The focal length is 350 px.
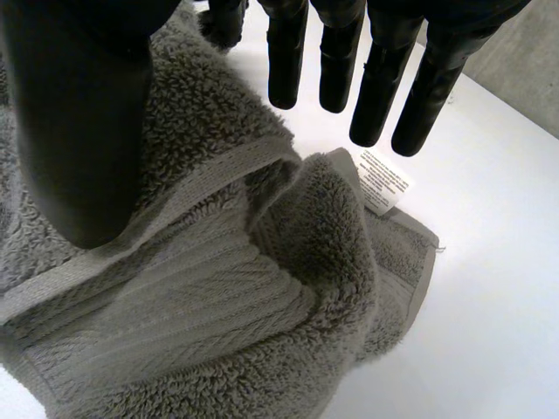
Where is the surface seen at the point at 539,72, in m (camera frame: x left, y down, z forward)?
(-0.420, -0.215, 0.544)

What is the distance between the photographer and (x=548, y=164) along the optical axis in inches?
18.81

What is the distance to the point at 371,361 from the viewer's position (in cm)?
26.9

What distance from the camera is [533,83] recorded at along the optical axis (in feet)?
1.818

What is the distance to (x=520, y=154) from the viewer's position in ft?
1.554

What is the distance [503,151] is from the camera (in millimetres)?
467

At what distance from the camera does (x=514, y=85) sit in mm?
574

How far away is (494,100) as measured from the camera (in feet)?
1.857

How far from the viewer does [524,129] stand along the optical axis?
527 millimetres

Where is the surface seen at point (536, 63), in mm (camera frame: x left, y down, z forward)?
(-415, -229, 543)

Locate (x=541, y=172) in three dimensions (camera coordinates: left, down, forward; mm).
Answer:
(-359, -46, 461)

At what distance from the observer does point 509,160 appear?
1.504ft

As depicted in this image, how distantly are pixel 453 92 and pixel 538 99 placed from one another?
0.145m
